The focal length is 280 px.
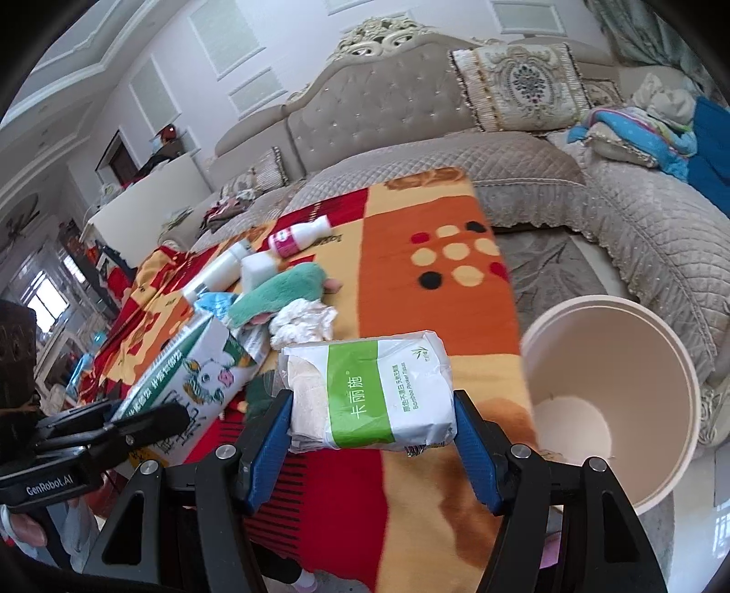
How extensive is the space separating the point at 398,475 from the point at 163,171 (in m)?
2.487

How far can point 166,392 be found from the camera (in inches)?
4.73

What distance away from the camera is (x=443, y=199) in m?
0.433

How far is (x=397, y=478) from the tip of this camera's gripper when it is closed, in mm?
85

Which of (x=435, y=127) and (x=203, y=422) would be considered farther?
(x=435, y=127)

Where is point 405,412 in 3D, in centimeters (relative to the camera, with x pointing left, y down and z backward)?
(-1.4, 3.3, -10.2)

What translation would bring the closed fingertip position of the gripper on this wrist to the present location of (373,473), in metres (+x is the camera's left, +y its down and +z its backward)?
(-0.003, 0.070, -0.053)

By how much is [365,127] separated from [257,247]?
1.218 metres

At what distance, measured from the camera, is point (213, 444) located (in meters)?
0.255

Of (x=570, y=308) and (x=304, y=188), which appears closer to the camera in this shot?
(x=570, y=308)

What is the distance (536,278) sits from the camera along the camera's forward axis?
88.9 centimetres

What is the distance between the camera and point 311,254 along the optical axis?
1.514 ft

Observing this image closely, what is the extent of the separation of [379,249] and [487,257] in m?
0.154

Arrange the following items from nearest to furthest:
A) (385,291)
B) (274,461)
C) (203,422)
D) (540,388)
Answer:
(274,461) → (203,422) → (385,291) → (540,388)

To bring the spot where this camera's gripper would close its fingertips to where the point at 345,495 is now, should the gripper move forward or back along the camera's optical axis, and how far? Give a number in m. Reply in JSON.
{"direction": "forward", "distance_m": 0.048}

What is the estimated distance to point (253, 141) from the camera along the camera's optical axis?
158.8 cm

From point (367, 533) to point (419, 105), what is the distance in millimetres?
1695

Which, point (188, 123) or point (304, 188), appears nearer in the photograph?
point (304, 188)

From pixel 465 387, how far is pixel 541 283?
880 mm

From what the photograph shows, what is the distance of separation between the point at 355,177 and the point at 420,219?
2.883ft

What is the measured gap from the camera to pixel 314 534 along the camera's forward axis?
6.35 inches

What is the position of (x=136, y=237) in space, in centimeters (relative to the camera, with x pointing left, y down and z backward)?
(156.7, -58.5, -135.9)

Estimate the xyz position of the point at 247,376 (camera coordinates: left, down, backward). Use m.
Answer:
(0.074, 0.032, -0.159)

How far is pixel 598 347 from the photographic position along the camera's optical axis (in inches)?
11.96

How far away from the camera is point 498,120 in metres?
1.014

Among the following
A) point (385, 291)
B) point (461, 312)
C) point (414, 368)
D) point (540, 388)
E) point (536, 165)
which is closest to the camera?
point (414, 368)

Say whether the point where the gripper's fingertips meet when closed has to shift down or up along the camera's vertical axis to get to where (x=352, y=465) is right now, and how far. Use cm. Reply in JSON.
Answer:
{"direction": "down", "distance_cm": 7.0}
